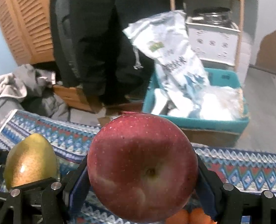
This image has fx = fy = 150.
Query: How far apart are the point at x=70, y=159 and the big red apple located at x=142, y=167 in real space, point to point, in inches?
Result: Approximately 14.6 in.
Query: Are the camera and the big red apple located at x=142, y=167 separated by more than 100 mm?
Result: No.
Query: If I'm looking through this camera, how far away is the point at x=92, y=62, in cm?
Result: Approximately 52.9 cm.
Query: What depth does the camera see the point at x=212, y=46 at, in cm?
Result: Approximately 52.5 cm.
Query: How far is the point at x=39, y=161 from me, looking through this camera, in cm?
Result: Approximately 12.4 cm.
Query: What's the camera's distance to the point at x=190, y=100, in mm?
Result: Approximately 490 mm.
